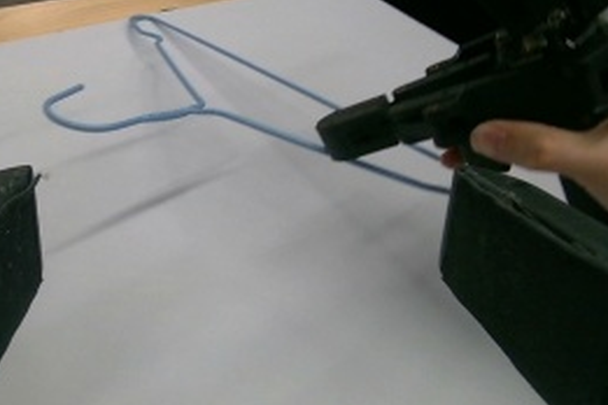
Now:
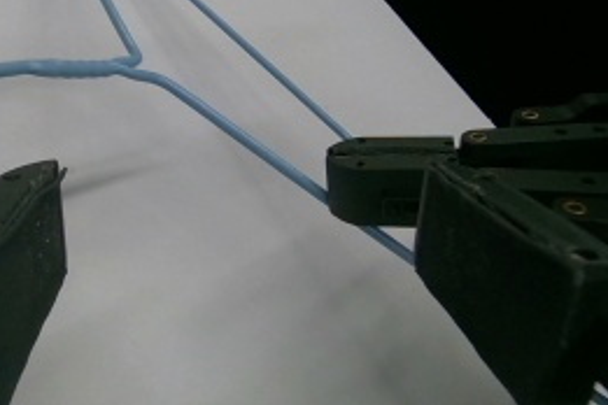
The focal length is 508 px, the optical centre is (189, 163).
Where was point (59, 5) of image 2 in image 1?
[160, 90]
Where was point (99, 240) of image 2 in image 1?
[206, 213]
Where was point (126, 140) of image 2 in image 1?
[214, 158]
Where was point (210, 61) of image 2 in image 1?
[264, 101]
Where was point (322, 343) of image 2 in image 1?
[363, 257]
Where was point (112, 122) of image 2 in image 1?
[204, 149]
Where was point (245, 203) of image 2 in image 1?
[299, 183]
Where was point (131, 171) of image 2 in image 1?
[220, 174]
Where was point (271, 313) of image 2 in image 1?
[323, 242]
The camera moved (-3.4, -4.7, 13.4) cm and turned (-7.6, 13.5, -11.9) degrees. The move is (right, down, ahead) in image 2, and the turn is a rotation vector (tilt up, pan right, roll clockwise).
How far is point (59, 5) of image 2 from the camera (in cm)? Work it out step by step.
Same point in image 1: (160, 90)
Lens distortion: small
Corrected for the turn = (160, 90) rotated by (7.6, -13.5, 11.9) degrees = (58, -2)
Parallax in y = -2 - 5 = -7 px, too small to triangulate
Estimated depth ≈ 26.2 cm
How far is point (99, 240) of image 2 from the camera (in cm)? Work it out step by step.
Same point in image 1: (206, 213)
Lens distortion: small
Corrected for the turn = (206, 213) rotated by (7.6, -13.5, 11.9) degrees = (82, 136)
Parallax in y = 136 - 240 = -104 px
Pixels from centre = 136 - 163 = -27 px
Depth = (focal length * move down - pixels from centre * move ahead) / parallax = (508 * (-4.7) - (-27) * 13.4) / (-104) = (-2387.6 - (-361.8)) / (-104) = -2025.8 / (-104) = 19.5 cm
